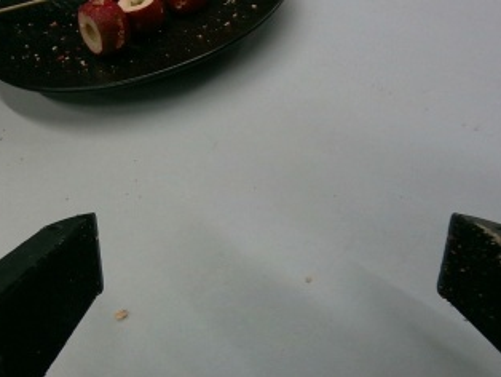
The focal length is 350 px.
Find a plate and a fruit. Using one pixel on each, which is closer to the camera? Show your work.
Plate: at (34, 51), depth ≈ 21.6 cm
Fruit: at (102, 19), depth ≈ 18.7 cm
Comparison: 18.7 < 21.6
Closer: fruit
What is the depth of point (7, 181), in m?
0.173
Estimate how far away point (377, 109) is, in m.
0.167
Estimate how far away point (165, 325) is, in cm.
12.1
